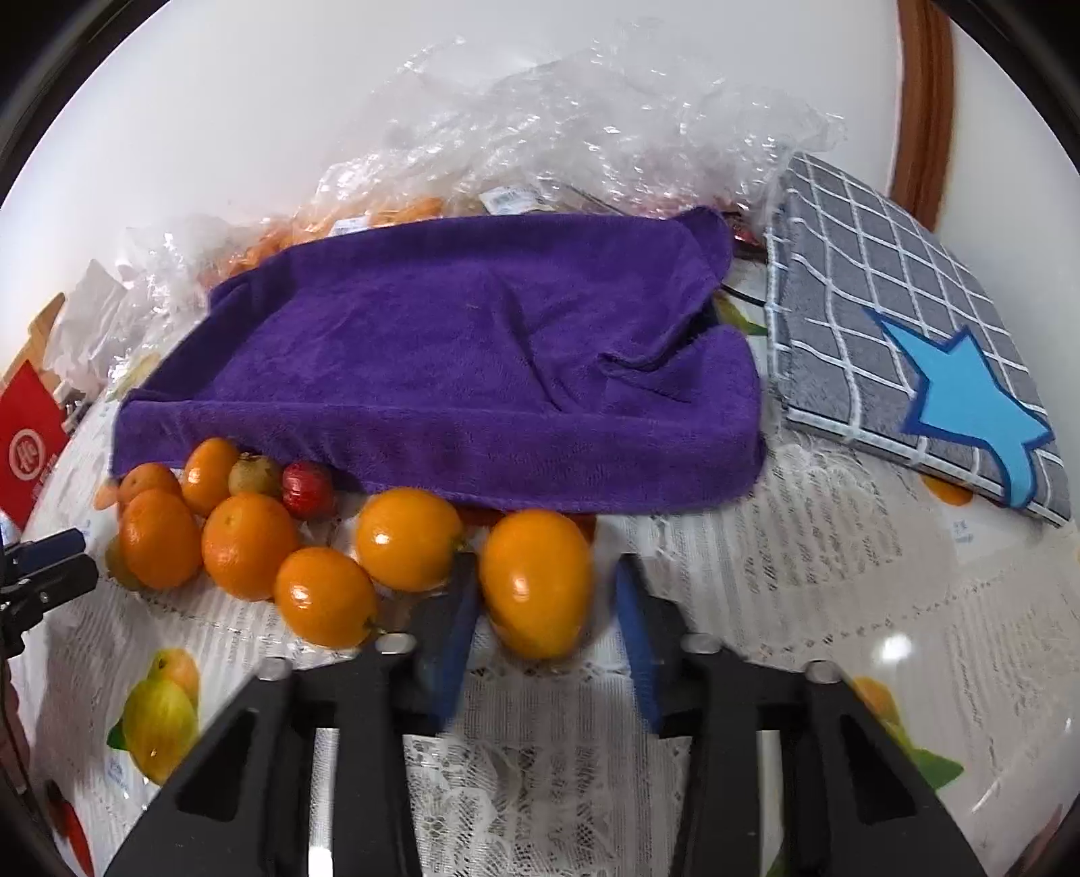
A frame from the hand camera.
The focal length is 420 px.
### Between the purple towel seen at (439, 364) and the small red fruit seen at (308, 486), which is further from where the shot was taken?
purple towel

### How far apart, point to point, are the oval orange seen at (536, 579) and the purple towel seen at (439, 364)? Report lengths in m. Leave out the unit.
0.133

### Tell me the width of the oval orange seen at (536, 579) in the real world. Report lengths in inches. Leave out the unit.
1.1

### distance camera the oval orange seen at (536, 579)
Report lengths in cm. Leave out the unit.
9.9

